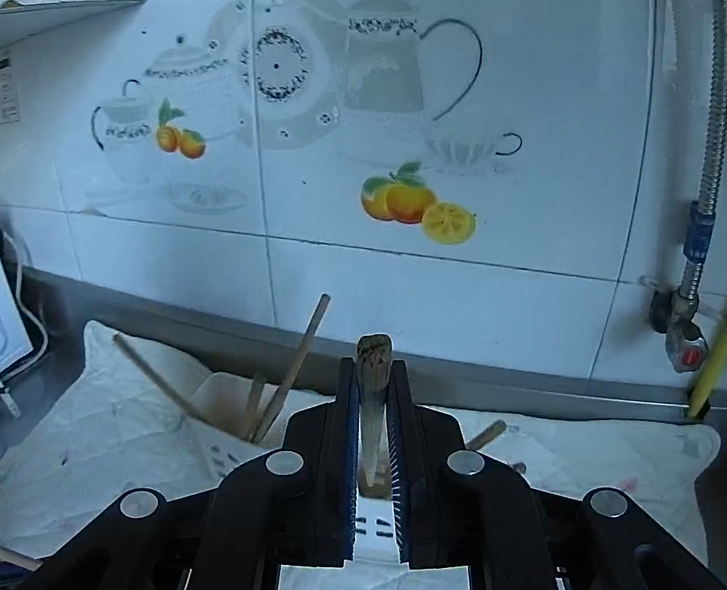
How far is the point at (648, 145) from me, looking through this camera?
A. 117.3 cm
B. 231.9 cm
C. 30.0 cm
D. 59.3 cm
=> C.
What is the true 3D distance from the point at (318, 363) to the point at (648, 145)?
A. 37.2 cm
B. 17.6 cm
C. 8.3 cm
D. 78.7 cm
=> A.
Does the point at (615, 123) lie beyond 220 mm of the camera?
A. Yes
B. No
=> A.
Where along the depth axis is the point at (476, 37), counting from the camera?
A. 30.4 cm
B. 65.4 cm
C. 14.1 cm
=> A.
